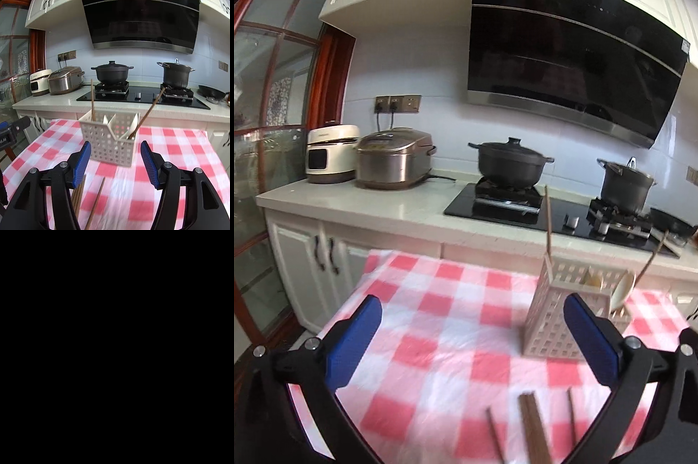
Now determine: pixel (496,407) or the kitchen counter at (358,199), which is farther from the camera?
kitchen counter at (358,199)
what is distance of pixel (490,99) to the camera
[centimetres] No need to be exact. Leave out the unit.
82
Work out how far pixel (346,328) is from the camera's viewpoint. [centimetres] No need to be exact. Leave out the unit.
8
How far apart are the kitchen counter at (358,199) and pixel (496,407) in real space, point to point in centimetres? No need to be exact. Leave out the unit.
63
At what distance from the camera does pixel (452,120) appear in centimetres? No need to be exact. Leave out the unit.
95
